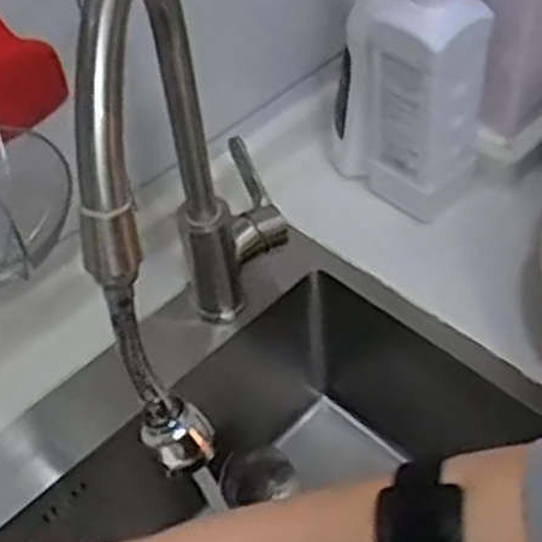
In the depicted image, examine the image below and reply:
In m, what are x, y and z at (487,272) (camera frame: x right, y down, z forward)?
(0.208, 0.002, 0.861)

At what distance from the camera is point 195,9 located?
76.9cm

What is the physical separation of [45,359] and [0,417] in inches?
2.40

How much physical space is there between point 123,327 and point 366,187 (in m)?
0.468

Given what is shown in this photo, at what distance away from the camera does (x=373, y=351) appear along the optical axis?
964 mm

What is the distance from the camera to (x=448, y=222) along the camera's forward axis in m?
0.865

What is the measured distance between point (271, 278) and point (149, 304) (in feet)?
0.404

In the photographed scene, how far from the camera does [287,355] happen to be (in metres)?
0.970

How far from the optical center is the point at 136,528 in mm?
753

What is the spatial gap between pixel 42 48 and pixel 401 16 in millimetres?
290

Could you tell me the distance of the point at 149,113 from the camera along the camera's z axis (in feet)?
2.504

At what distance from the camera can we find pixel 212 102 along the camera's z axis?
842 millimetres

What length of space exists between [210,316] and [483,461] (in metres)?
0.462

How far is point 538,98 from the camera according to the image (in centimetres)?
88.4

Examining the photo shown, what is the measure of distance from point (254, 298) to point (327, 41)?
26.7 cm

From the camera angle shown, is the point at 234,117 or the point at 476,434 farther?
the point at 476,434

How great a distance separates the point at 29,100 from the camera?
64.3 cm

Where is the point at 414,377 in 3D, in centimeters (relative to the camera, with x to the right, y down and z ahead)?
(15.3, 11.3, 95.8)

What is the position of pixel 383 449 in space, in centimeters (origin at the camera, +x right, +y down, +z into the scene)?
(11.7, 18.5, 93.5)
